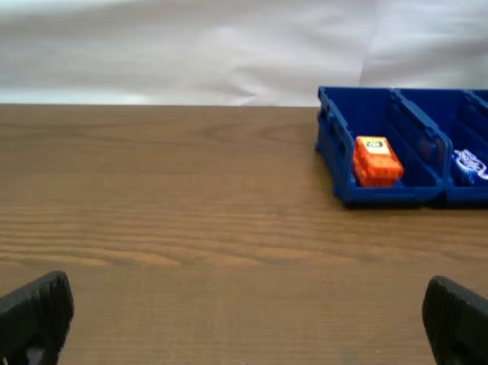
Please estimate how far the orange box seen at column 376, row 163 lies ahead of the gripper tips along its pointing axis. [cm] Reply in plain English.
Looks like 28.4cm.

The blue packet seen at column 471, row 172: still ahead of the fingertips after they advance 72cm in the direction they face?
No.

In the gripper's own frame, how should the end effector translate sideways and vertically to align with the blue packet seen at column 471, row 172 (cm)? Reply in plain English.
Move the gripper 23.0cm right and 11.0cm down.

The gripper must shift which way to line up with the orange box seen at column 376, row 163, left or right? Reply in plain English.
The orange box seen at column 376, row 163? right.

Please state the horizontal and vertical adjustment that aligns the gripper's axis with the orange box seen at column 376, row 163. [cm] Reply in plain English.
The gripper should go 12.7cm right and 10.0cm down.

